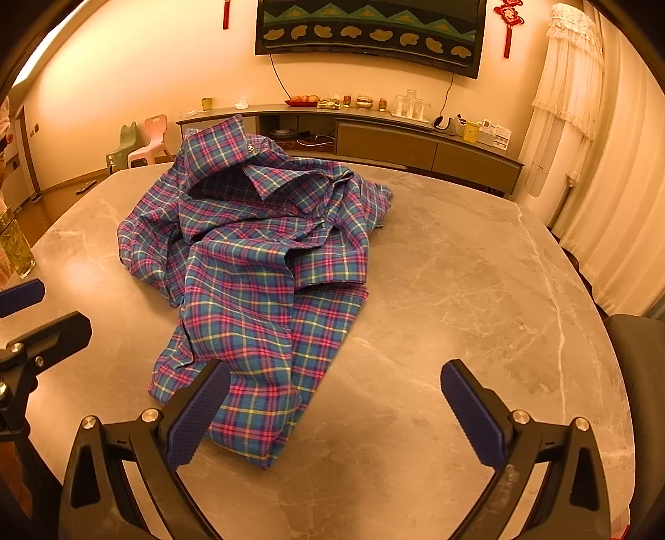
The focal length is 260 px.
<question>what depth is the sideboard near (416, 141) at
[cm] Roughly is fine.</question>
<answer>126 cm</answer>
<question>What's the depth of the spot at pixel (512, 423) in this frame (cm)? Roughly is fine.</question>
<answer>6 cm</answer>
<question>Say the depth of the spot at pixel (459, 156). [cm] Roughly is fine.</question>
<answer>126 cm</answer>
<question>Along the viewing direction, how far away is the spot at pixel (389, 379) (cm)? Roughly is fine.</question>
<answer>20 cm</answer>
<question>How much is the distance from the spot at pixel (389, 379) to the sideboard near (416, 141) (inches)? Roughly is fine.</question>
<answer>57 in</answer>
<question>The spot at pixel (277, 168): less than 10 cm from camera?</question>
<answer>No</answer>
